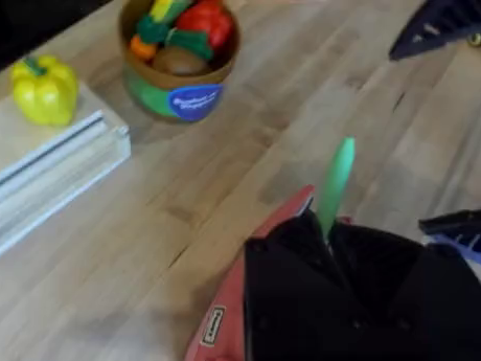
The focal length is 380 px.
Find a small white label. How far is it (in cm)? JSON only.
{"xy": [210, 334], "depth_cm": 33.4}
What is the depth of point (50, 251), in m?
0.387
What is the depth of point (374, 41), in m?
0.575
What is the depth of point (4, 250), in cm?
37.9
